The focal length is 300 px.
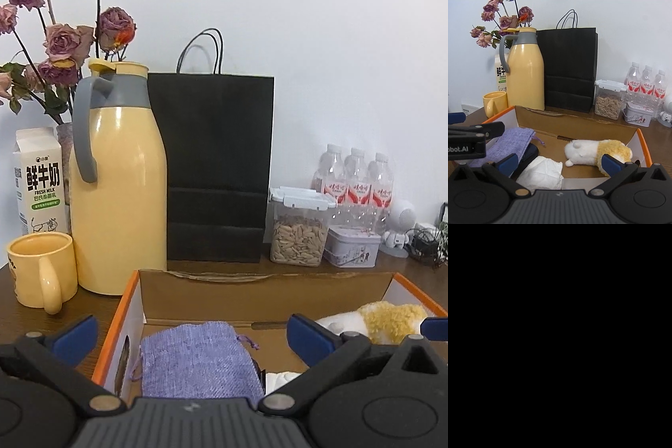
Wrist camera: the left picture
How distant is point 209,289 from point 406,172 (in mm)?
618

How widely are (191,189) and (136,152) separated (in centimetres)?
16.4

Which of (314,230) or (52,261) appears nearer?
(52,261)

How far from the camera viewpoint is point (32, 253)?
36.0 centimetres

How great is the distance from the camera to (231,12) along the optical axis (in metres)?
0.51

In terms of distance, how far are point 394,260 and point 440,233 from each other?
18.9 centimetres

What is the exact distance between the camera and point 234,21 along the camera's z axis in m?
0.52

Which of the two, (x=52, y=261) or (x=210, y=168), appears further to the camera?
(x=210, y=168)

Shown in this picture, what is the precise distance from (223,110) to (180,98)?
0.07 metres

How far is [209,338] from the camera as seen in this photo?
24.6cm

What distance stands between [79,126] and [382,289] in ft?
1.37

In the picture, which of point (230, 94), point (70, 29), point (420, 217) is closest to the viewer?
point (70, 29)

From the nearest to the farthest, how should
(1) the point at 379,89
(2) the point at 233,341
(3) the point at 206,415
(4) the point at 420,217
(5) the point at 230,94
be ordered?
1. (3) the point at 206,415
2. (2) the point at 233,341
3. (5) the point at 230,94
4. (1) the point at 379,89
5. (4) the point at 420,217

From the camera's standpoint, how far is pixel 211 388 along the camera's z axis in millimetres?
191

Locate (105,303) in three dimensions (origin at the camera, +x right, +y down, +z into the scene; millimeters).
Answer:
(-155, 104, 359)

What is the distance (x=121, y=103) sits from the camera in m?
0.34

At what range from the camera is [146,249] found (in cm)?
39.2

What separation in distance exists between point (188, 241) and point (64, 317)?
0.839ft

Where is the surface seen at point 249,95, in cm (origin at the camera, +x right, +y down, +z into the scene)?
(4.6, -21.4, 46.1)

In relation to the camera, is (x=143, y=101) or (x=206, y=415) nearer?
(x=206, y=415)

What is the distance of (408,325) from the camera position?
22.5cm

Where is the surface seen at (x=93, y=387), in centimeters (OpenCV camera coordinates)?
(-3.1, 4.0, 6.0)

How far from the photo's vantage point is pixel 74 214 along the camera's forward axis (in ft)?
1.18
